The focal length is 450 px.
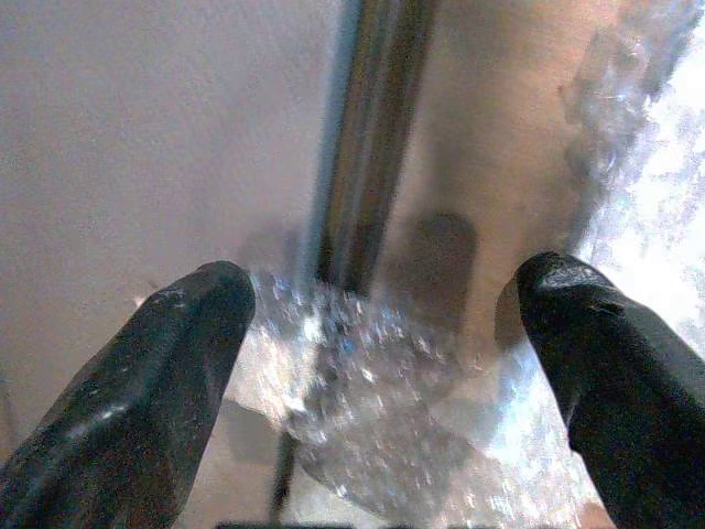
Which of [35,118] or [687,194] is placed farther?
[35,118]

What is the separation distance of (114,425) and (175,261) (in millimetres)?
83

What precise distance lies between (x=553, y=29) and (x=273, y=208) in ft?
0.239

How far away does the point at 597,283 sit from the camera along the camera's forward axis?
8.8cm

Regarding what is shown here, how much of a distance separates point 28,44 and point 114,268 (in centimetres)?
6.3

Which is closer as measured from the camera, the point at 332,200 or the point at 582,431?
the point at 582,431

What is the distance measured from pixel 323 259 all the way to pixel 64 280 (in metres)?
0.092

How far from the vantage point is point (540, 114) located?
0.295ft

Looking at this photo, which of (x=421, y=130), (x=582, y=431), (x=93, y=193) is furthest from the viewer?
(x=93, y=193)

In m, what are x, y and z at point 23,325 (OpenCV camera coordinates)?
(-0.124, 0.023, 0.165)

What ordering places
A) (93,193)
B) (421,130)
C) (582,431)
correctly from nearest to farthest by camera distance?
1. (582,431)
2. (421,130)
3. (93,193)

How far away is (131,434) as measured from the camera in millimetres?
56

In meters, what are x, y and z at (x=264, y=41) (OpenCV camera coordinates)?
(-0.020, -0.048, 0.096)

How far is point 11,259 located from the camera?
0.488 ft

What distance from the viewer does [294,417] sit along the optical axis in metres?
0.141

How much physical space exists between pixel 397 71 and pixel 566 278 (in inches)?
2.23

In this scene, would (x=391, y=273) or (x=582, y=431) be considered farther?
(x=391, y=273)

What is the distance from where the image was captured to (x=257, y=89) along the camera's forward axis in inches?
4.00

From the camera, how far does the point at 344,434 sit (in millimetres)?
141

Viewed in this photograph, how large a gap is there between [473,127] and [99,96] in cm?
9.2

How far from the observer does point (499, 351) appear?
116mm

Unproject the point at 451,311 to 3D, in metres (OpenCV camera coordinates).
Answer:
(0.024, 0.013, 0.117)

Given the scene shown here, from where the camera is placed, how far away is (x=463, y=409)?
12.4 centimetres
